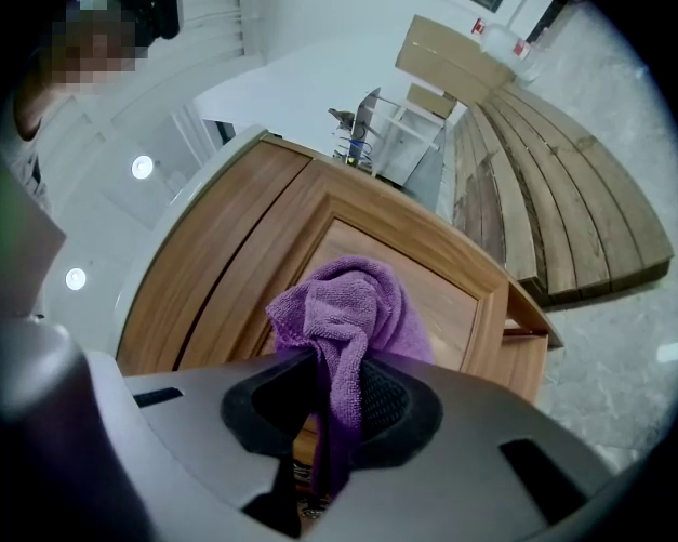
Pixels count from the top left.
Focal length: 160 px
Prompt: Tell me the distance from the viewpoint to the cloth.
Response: Roughly 9.5 cm from the viewpoint.

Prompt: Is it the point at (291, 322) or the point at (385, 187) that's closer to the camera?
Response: The point at (291, 322) sits closer.

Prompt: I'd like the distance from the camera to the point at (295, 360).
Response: Roughly 7.4 cm.

